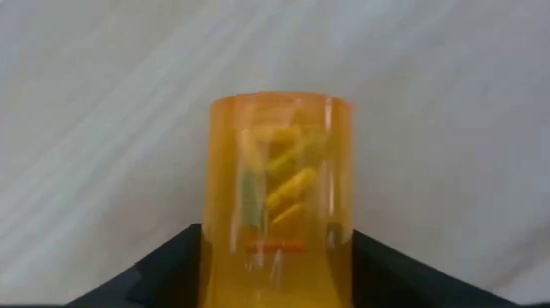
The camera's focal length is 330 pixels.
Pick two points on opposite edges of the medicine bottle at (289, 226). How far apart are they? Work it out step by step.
Physical size: about 4.2 cm
Opposite edges: (203, 226), (352, 226)
Size in the image = 352 - 203 = 149 px
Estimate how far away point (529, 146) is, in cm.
12.0
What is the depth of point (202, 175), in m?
0.118
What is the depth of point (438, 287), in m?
0.063
